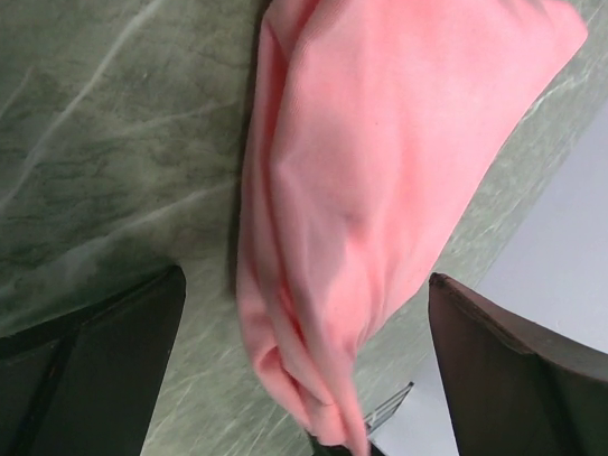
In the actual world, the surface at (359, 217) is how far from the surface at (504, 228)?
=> 0.495 m
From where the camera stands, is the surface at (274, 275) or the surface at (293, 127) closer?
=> The surface at (293, 127)
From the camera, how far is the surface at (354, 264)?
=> 0.183 m
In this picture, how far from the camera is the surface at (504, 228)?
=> 0.596 m
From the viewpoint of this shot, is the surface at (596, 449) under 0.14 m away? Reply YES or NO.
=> YES
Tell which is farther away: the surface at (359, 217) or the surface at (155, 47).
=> The surface at (359, 217)
